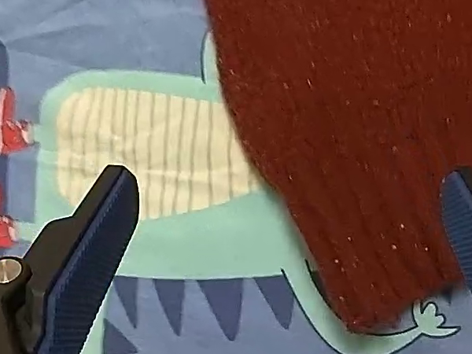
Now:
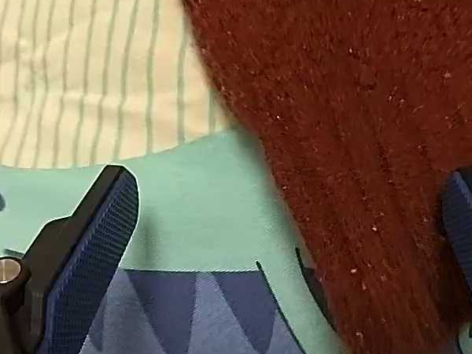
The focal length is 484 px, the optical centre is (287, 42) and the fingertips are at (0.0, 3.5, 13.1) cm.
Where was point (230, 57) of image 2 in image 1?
[261, 144]
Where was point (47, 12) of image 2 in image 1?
[133, 117]
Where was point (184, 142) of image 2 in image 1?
[233, 198]
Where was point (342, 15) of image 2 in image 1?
[328, 116]
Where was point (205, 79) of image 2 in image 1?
[245, 158]
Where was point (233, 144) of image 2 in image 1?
[264, 197]
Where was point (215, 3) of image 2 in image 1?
[250, 111]
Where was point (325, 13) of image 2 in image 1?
[317, 116]
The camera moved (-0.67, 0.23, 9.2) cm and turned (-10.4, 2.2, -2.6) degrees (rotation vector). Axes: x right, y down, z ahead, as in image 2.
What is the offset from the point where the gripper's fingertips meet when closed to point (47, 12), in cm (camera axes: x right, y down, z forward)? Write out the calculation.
Match in image 1: (133, 117)
Lens distortion: too large to triangulate
Estimated depth ≈ 16.4 cm
Right of the camera ≈ -8.9 cm
Down from the camera ≈ -1.1 cm
From the fingertips = (right, down, depth) − fingertips = (-8.9, -1.1, 16.4) − (0.0, 3.5, 13.1) = (-8.9, -4.6, 3.3) cm
If I closed now, would that point be between the fingertips? no
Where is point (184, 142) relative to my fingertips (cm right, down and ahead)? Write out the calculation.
Match in image 1: (233, 198)
Lens distortion: too large to triangulate
Estimated depth ≈ 14.3 cm
Right of the camera ≈ -3.1 cm
Down from the camera ≈ 3.1 cm
From the fingertips = (right, down, depth) − fingertips = (-3.1, 3.1, 14.3) − (0.0, 3.5, 13.1) = (-3.1, -0.4, 1.2) cm
If I closed now, would that point be between the fingertips? maybe
